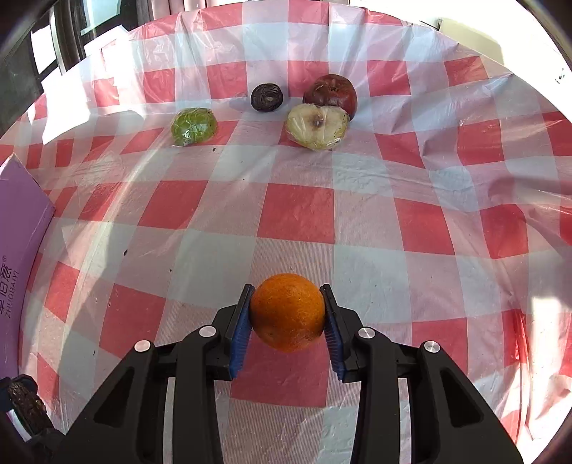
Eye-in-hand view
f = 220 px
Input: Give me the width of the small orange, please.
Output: About 3.5cm across.
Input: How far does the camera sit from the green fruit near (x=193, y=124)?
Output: Looks like 20.8cm.
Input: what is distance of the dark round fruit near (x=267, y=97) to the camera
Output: 23.9cm.
